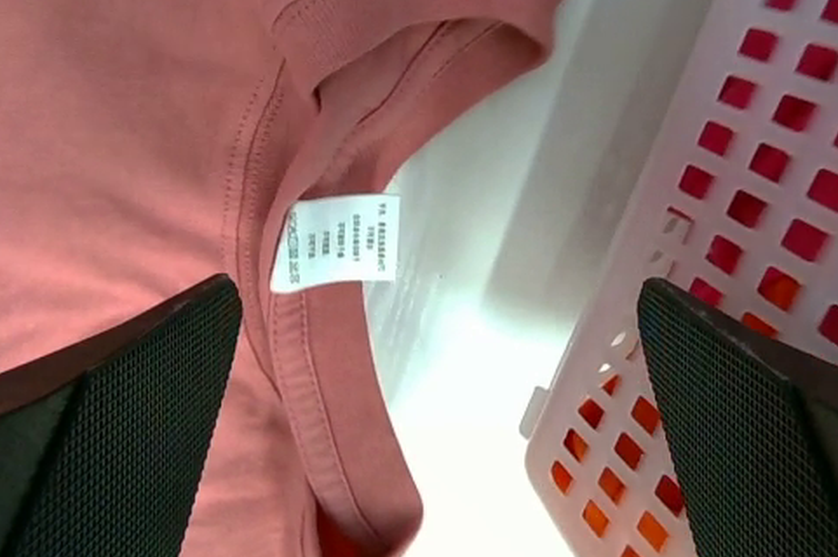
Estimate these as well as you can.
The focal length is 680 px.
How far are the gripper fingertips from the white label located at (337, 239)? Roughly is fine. ~5 cm
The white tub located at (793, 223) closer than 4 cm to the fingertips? No
